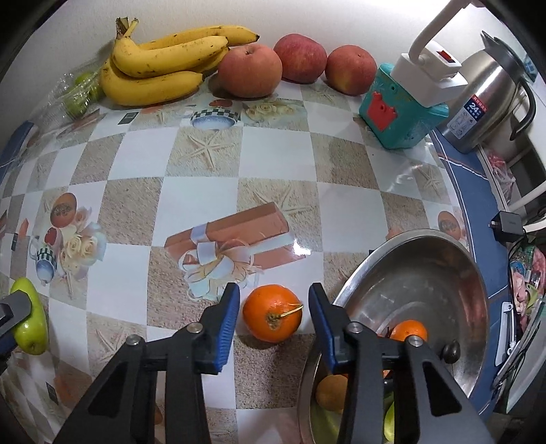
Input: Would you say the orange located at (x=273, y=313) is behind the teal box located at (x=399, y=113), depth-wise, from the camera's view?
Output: No.
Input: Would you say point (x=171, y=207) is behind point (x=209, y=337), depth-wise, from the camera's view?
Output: Yes.
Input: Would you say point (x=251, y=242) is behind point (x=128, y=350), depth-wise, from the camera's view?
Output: Yes.
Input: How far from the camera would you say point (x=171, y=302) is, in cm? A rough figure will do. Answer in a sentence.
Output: It's 13 cm away.
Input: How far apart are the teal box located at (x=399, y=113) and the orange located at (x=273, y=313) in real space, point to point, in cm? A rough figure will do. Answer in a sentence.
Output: They're about 22 cm apart.
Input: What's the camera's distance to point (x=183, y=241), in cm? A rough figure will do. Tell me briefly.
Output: Maybe 15 cm.
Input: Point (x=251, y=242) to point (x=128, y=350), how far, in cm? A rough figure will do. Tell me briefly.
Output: Straight line: 11 cm.
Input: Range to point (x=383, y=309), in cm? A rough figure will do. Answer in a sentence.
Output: That's 15 cm.
